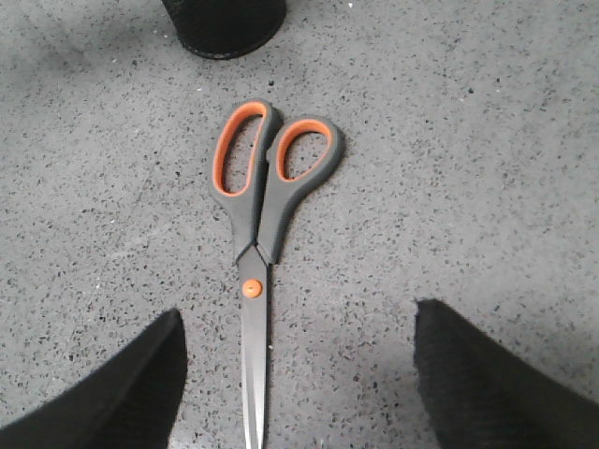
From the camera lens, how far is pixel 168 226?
10.74 inches

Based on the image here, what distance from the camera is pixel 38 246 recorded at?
28.3cm

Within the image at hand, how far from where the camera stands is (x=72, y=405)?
0.241 ft

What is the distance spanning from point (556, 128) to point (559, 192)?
0.132 feet

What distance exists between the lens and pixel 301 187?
257mm

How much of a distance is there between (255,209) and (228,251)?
0.093ft

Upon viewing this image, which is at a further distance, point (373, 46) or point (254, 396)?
point (373, 46)

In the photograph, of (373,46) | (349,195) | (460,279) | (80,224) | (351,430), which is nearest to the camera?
(351,430)

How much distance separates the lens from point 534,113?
0.261 meters

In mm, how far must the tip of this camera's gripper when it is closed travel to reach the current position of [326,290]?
122

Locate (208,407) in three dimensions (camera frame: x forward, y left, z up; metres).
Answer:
(0.223, 0.046, -0.093)

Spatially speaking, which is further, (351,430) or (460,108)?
(460,108)

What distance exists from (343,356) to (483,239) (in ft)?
0.302

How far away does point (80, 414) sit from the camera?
0.071m

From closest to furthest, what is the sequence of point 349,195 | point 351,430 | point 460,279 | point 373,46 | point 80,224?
point 351,430, point 460,279, point 349,195, point 80,224, point 373,46

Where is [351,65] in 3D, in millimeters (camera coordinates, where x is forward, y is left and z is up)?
(303, -32, 98)

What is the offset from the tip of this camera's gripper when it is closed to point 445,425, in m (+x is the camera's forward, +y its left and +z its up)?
(-0.019, -0.029, -0.013)

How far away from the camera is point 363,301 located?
9.13 inches

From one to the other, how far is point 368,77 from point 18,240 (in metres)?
0.243

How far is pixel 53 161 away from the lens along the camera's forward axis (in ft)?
1.027

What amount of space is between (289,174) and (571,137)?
156 millimetres

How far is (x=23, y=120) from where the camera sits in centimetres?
33.7

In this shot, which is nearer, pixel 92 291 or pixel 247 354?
pixel 247 354

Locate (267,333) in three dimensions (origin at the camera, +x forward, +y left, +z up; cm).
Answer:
(23.1, 1.8, -6.0)

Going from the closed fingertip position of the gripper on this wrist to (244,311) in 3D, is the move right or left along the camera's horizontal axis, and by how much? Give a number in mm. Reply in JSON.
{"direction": "left", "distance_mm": 31}

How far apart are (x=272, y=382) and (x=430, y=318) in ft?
0.462

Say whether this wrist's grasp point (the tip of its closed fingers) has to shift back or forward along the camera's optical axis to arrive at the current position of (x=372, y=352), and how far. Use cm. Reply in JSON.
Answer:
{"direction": "forward", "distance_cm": 10.3}
